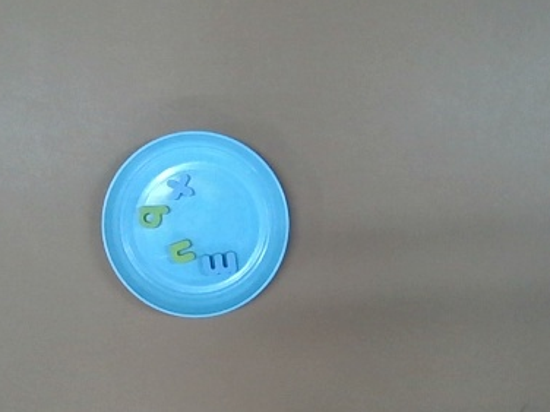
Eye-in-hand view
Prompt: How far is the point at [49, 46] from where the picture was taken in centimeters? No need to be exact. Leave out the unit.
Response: 60

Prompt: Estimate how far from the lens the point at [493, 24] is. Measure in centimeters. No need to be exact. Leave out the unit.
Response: 65

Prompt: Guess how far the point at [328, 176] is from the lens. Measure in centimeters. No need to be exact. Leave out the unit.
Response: 64

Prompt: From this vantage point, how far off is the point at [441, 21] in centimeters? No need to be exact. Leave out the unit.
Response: 64

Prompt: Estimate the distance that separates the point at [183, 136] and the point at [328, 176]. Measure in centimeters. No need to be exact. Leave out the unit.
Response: 16

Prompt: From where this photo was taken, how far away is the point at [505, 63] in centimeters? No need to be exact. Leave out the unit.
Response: 66

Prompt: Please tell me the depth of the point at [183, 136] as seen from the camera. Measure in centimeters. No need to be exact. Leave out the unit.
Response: 60

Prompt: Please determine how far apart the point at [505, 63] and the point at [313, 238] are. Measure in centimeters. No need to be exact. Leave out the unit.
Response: 28

